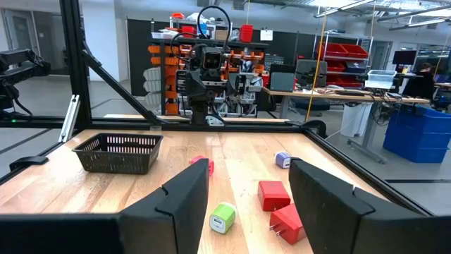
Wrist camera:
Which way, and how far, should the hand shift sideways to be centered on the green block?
19 millimeters left.
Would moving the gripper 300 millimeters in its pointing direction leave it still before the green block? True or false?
False.
